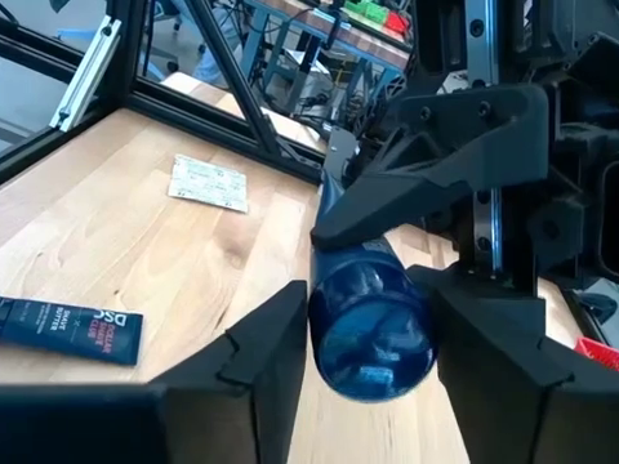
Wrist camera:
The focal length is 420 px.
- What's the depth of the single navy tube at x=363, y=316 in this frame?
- 9.0 cm, roughly.
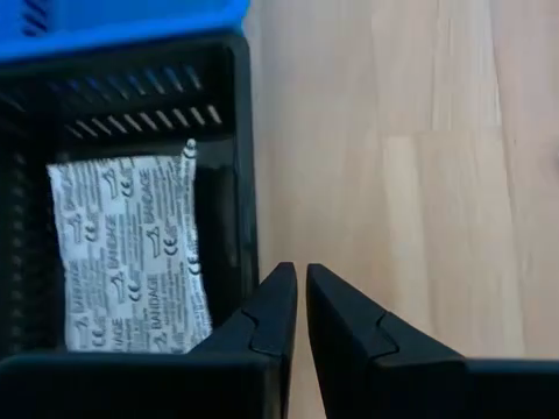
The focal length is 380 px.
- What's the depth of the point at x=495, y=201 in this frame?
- 14.6 cm, roughly.
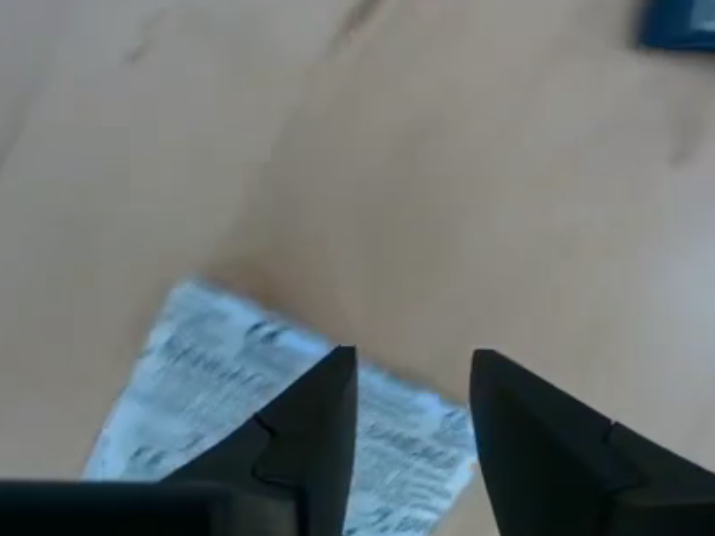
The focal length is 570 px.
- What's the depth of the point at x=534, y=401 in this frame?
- 8.1 cm, roughly.
